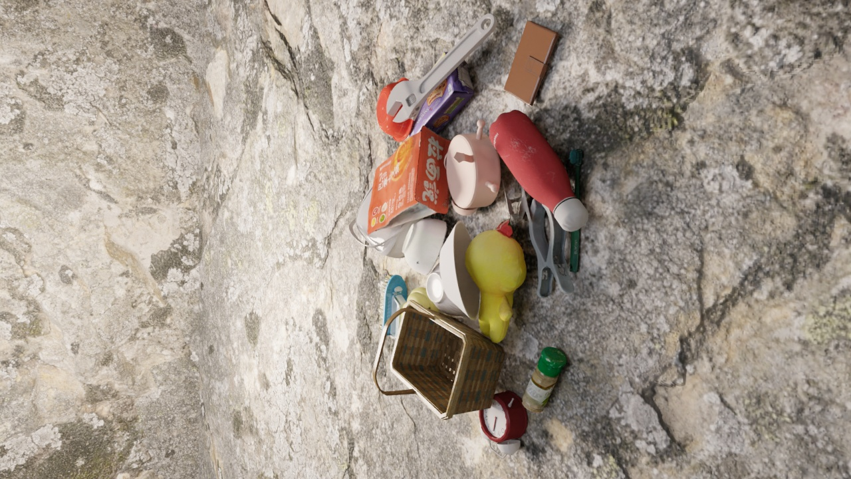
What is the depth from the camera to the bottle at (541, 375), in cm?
98.5
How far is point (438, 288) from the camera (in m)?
1.15
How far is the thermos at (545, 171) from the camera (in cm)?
94.5
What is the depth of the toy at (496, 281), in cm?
104.2
